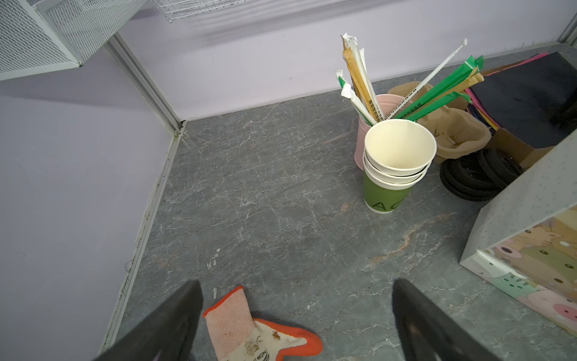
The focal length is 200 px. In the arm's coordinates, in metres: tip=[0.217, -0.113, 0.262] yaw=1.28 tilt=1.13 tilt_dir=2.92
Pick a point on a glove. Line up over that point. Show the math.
Glove: pixel (247, 331)
Where the gripper would land: (315, 327)
Gap right in the picture ≈ -0.097 m
Gap up in the picture ≈ -0.005 m
Picture right, in the arm's axes = (cos(yaw), sin(yaw)) = (cos(1.28), sin(1.28)) = (0.287, 0.958)
Picture up, in the arm's axes = (-sin(yaw), cos(yaw)) = (-0.958, 0.287)
Move = gap right · picture right + gap up · picture up = -0.097 · (0.287, 0.958) + (-0.005) · (-0.958, 0.287) = (-0.023, -0.094) m
New position = tip + move = (0.217, -0.113) + (-0.023, -0.094) = (0.194, -0.207) m
Distance to move = √((-0.023)² + (-0.094)²) = 0.097 m
Lined up before the move (within 0.02 m)? 0.097 ≥ 0.02, so no
